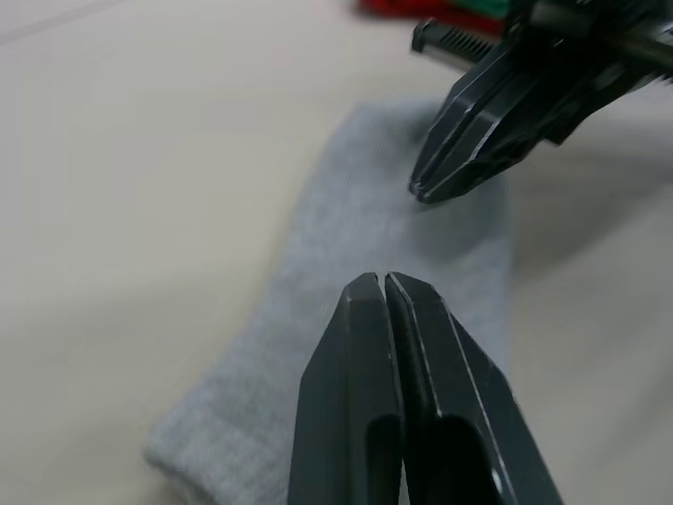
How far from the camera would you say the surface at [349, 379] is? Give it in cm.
6.0 centimetres
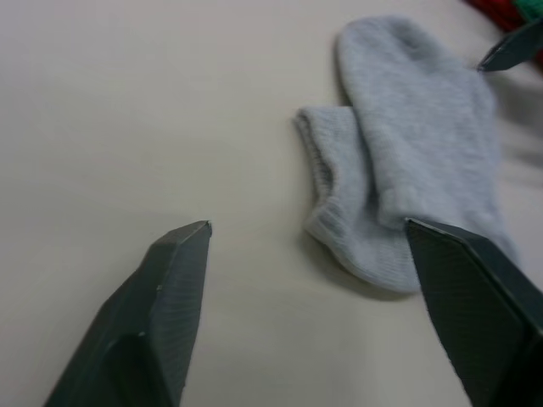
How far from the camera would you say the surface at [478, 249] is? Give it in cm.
6.9 centimetres
